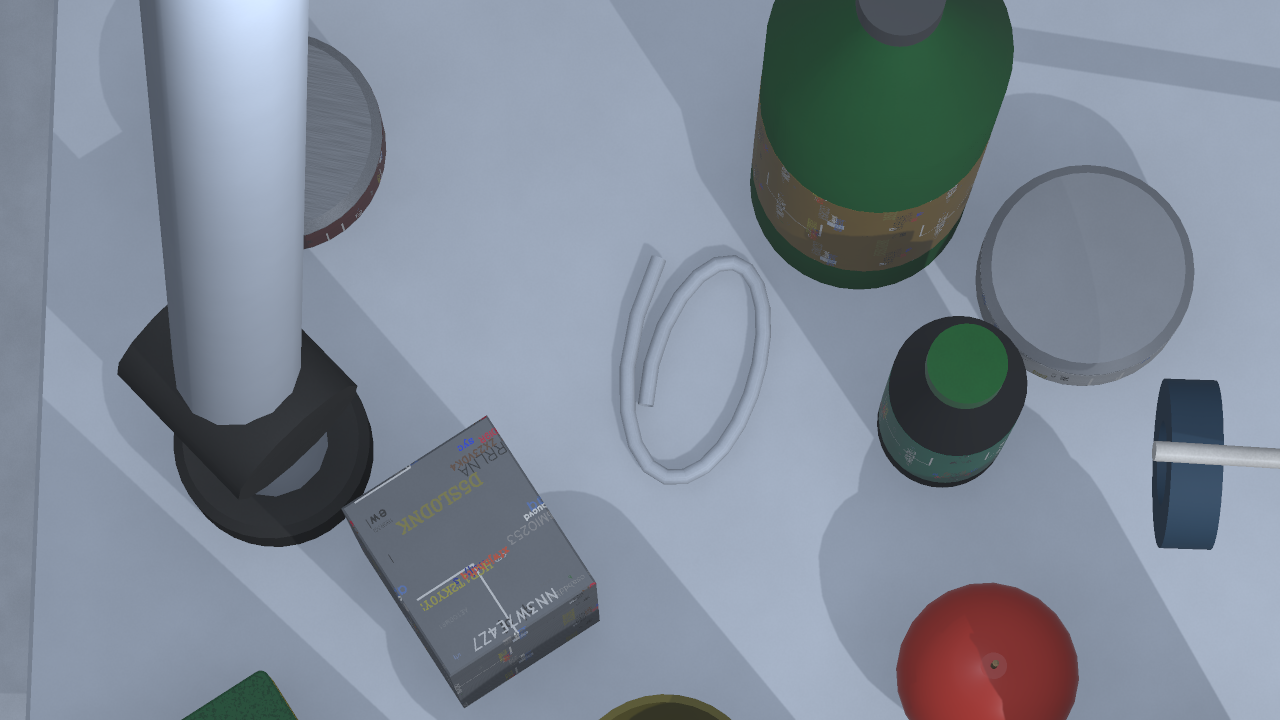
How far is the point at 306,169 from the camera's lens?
1.758 meters

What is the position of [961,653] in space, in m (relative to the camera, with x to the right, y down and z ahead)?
(0.123, 0.113, 1.697)

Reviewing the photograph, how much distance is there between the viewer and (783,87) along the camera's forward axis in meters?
1.555

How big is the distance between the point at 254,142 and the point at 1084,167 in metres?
0.592

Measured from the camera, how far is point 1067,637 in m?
1.715

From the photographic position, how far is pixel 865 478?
69.78 inches

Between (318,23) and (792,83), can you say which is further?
(318,23)

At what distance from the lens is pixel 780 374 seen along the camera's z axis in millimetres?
1779

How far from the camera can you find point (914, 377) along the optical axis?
5.441 ft

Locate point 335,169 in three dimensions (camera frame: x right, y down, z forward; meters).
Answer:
(-0.121, -0.076, 1.758)

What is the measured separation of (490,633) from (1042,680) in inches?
8.71

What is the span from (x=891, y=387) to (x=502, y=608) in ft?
0.567

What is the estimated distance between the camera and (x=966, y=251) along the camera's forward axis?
1788mm

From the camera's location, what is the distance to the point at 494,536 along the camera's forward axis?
163.7 cm

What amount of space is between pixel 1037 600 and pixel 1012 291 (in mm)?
125
